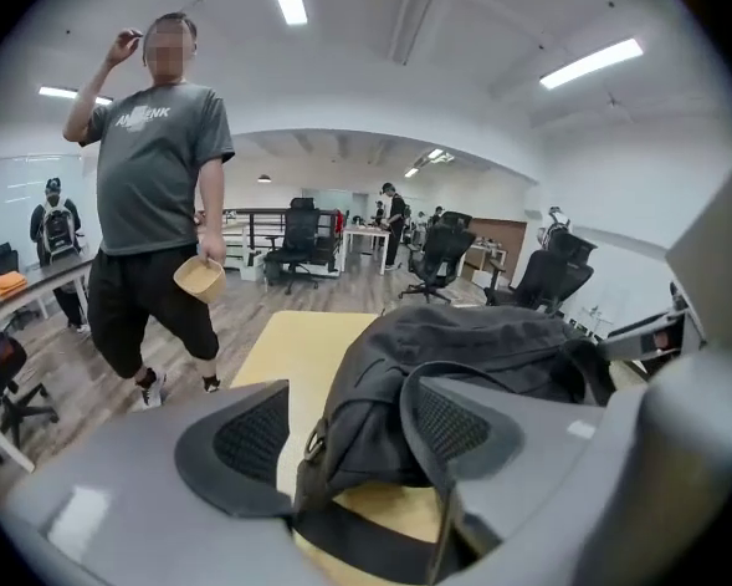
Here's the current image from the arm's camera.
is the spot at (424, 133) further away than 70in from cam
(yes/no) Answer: Yes
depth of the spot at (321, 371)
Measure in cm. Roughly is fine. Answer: Roughly 27cm
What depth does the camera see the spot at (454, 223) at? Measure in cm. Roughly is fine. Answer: Roughly 171cm
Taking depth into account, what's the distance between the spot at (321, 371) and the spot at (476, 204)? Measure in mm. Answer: Roughly 6341mm
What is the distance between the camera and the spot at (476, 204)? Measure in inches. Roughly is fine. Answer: Roughly 192in
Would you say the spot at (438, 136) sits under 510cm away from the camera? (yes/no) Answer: Yes
